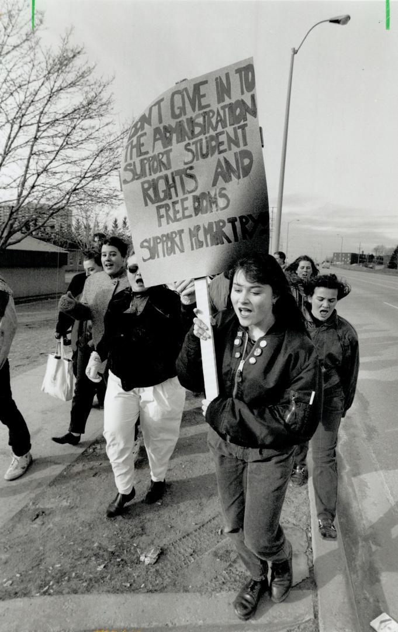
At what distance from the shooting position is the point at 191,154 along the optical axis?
2064 millimetres

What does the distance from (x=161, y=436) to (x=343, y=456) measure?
195 centimetres

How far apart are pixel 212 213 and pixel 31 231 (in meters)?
11.9

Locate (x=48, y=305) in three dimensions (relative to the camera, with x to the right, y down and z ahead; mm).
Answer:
(-6463, -438, 18250)

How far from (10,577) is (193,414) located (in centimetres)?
264

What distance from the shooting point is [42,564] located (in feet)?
8.11

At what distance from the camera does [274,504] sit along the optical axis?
1.98 m

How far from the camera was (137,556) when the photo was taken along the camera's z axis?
2.54 metres

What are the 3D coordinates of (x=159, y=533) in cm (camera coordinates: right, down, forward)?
(-26, 141, 276)

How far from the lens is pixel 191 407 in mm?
5004

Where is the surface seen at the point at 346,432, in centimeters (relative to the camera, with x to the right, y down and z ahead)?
(159, 125, 458)

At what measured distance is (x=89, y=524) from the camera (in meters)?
2.83

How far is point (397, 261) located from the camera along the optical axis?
42.7 metres

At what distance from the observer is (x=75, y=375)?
193 inches

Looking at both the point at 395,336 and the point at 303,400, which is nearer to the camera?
the point at 303,400

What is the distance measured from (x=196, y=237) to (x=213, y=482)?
2.13m

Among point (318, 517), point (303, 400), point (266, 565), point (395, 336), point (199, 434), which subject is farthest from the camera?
point (395, 336)

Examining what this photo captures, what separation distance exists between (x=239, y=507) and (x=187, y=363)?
0.77 metres

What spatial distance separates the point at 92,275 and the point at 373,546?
3125mm

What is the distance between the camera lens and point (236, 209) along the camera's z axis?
203 centimetres

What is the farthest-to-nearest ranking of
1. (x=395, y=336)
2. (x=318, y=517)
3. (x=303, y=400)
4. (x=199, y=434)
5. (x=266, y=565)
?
1. (x=395, y=336)
2. (x=199, y=434)
3. (x=318, y=517)
4. (x=266, y=565)
5. (x=303, y=400)

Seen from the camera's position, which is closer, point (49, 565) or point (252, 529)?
point (252, 529)

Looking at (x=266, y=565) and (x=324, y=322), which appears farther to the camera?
(x=324, y=322)
